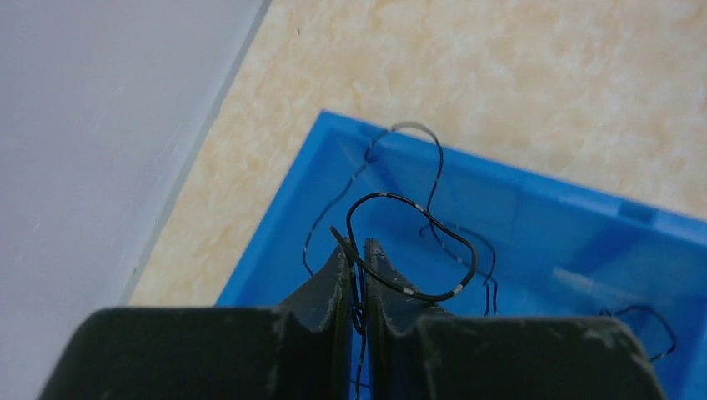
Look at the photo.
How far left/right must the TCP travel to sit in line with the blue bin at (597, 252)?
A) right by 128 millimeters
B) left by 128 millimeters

A) right by 128 millimeters

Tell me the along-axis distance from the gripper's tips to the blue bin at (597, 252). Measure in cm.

2.1 centimeters

